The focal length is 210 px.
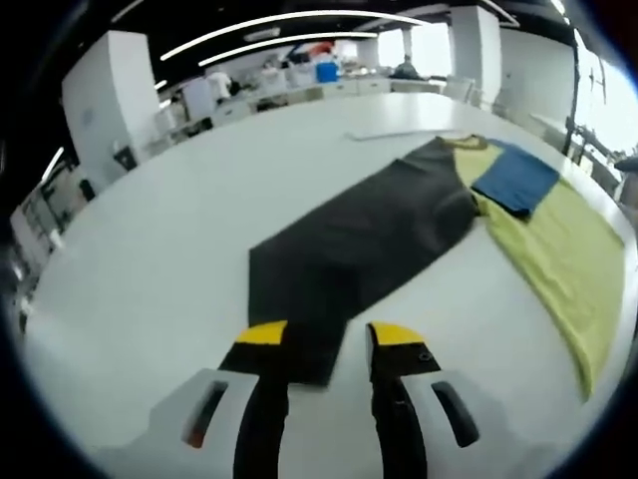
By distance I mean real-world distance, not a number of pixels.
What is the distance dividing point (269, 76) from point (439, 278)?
2240mm

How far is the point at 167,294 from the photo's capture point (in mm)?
154

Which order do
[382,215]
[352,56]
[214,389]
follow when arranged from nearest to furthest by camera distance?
[214,389], [382,215], [352,56]

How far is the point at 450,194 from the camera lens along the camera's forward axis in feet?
0.668

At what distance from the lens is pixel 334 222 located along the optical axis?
195mm

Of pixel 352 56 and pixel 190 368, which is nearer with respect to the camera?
pixel 190 368

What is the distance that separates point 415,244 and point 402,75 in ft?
9.205

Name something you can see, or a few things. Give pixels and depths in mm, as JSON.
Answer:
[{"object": "dark grey sleeve", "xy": [368, 239], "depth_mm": 173}]

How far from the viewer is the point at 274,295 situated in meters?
0.145

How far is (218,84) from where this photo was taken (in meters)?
2.744

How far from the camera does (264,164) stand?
0.323 m

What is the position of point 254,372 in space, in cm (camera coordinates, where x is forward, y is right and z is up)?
(6.5, -2.8, -5.2)

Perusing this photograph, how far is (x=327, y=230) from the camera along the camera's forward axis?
7.40 inches

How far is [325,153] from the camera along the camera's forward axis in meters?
0.319

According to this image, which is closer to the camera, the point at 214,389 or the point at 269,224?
the point at 214,389

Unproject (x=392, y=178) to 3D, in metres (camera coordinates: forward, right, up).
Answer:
(0.240, 0.078, 0.069)

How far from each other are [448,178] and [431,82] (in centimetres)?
279.5

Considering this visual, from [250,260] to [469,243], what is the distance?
191 mm
